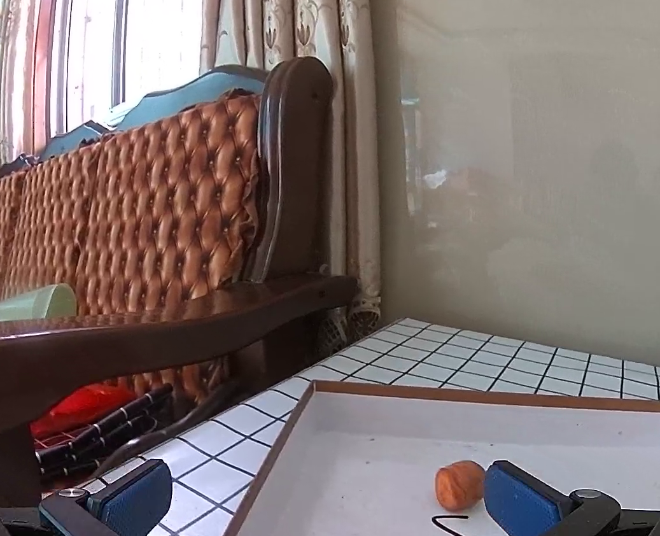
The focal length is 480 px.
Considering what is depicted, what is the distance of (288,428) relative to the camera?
306mm

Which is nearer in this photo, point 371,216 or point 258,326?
point 258,326

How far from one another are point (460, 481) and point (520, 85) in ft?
1.834

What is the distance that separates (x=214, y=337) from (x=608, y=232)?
0.517 metres

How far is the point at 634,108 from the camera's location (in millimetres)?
520

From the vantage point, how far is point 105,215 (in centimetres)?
86.1

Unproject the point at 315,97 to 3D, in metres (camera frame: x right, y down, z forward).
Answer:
(-0.021, -0.259, 0.688)

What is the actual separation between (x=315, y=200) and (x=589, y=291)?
414 millimetres

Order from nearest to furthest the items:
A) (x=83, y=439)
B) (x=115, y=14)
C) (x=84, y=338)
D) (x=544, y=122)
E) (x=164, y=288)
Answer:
(x=84, y=338)
(x=83, y=439)
(x=544, y=122)
(x=164, y=288)
(x=115, y=14)

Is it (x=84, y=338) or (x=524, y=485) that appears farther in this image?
(x=84, y=338)

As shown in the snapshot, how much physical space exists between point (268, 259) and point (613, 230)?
1.538 feet

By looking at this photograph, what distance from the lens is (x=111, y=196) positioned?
33.74 inches

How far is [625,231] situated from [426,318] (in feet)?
1.101

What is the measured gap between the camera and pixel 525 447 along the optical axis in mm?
340

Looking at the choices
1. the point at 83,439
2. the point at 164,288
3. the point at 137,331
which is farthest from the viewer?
the point at 164,288

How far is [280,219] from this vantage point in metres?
0.650

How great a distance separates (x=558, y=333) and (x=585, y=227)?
155 millimetres

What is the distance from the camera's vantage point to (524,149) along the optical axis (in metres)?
0.622

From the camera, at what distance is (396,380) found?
487 millimetres

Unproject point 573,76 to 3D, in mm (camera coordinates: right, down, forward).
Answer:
(330, -279, 564)

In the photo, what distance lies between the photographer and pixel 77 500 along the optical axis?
0.270ft

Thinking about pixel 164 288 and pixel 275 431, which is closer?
pixel 275 431

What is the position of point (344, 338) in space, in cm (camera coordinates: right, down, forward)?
(2.2, 11.1, 75.1)
